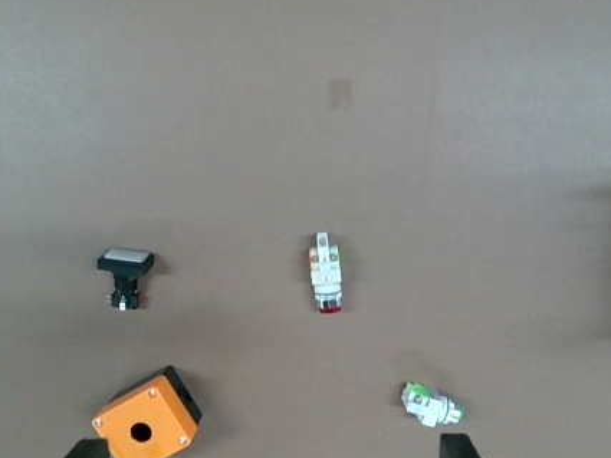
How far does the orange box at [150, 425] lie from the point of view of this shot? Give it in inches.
21.8in.

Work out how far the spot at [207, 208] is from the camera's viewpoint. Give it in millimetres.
590mm.

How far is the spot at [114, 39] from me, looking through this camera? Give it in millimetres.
569mm.

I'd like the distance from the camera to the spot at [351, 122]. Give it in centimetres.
57.6cm.

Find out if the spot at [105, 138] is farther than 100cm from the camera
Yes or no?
No.

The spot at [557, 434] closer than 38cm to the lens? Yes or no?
No.

